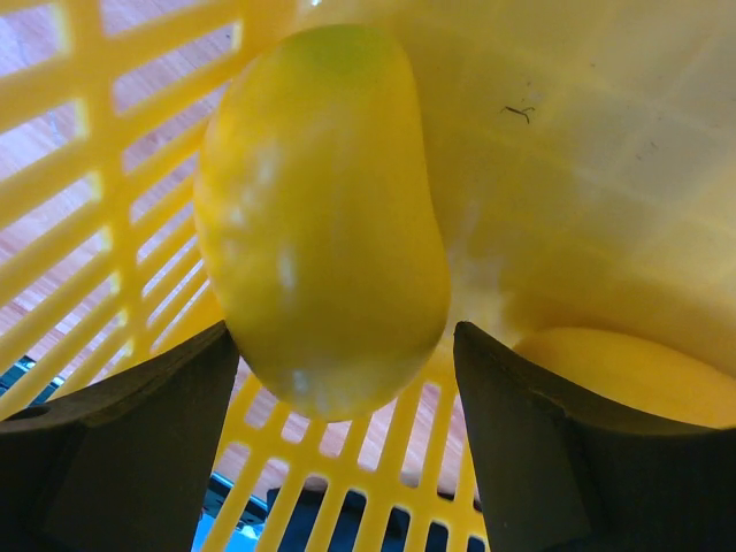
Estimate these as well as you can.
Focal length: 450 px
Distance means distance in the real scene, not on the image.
<question>How far are the spot at [423, 421] and the spot at [152, 150] from each other?</question>
<answer>Approximately 7.3 inches.</answer>
<question>How far into the scene is the spot at [183, 296], counting from the camera?</question>
<answer>Approximately 5.5 inches.</answer>
<question>I need to know: is the spot at [674, 386] over 2 inches from the camera? Return a boolean.</question>
<answer>True</answer>
<question>Quick check: how far is the spot at [674, 386] from the spot at [183, 296]?</question>
<answer>Approximately 5.9 inches.</answer>
<question>Estimate depth: the spot at [423, 421].</question>
<answer>Approximately 9.6 inches.</answer>
<question>Range to the spot at [697, 399]?</question>
<answer>Approximately 5.0 inches.</answer>
